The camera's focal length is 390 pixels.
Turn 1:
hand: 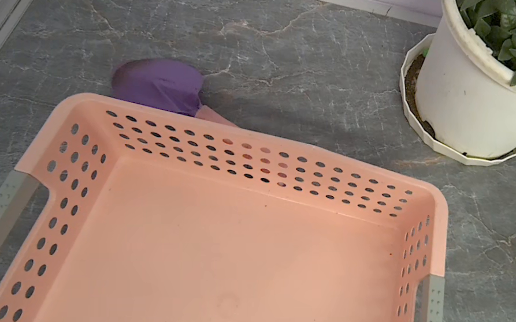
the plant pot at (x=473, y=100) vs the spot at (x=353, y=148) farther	the spot at (x=353, y=148)
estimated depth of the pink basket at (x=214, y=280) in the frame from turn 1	34.6 centimeters
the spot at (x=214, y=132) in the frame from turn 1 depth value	32.1 centimeters
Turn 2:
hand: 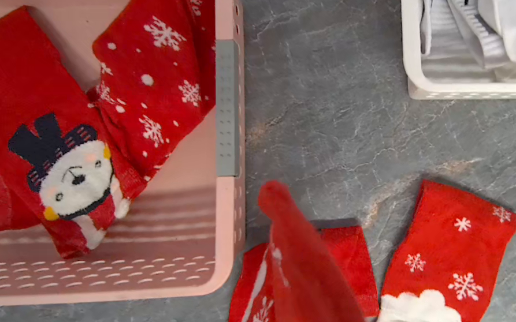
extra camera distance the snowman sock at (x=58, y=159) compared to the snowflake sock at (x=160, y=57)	4.8 centimeters
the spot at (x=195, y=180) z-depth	34.1 centimeters
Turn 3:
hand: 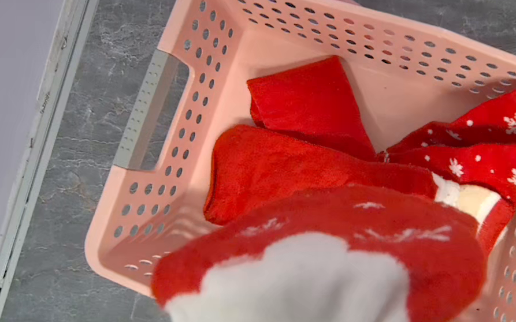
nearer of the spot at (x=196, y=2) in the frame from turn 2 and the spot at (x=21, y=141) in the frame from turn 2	the spot at (x=196, y=2) in the frame from turn 2
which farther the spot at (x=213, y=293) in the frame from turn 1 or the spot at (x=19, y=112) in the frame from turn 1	the spot at (x=19, y=112) in the frame from turn 1
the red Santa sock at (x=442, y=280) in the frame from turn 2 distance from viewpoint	28.6 centimeters
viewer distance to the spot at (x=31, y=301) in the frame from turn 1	33.6 centimeters
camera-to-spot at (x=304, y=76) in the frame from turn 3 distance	33.3 centimeters
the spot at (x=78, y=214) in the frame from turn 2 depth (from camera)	33.2 centimeters
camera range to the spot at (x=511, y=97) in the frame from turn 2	27.7 centimeters
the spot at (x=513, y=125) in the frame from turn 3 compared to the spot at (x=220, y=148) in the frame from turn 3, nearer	the spot at (x=513, y=125) in the frame from turn 3
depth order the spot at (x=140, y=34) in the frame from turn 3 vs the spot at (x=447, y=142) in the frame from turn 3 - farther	the spot at (x=140, y=34) in the frame from turn 3
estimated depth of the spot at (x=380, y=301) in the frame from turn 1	32.9 centimeters
